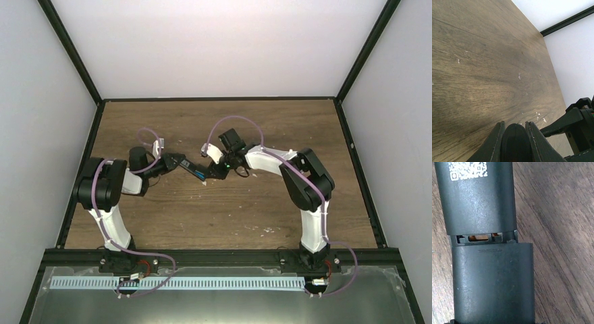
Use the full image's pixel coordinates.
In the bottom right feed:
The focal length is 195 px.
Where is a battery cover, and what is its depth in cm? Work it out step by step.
Location: (494, 295)
Endpoints: (454, 311), (534, 309)
Apparent size = √((534 − 454)² + (311 − 309)²) = 80 px
Physical size ≈ 3.8 cm
Distance from the camera = focal length × physical size ÷ apparent size = 195 × 3.8 ÷ 80 = 9.3 cm
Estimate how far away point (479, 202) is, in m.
0.090
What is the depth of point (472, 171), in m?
0.088
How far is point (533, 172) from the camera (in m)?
0.152
